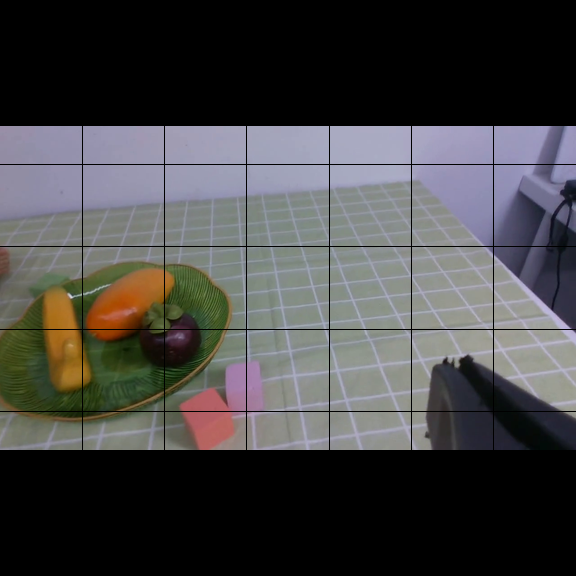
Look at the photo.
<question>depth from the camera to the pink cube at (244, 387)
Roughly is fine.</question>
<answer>40 centimetres</answer>
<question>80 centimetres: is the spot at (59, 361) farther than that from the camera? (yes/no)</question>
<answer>no</answer>
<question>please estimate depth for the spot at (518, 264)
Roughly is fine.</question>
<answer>104 centimetres</answer>
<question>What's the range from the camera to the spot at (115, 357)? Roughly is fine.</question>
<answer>48 centimetres</answer>
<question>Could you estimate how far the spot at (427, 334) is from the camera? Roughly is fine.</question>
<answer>50 centimetres</answer>
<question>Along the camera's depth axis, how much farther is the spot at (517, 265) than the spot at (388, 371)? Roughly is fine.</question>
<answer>59 centimetres</answer>
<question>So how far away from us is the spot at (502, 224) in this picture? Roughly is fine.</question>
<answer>95 centimetres</answer>
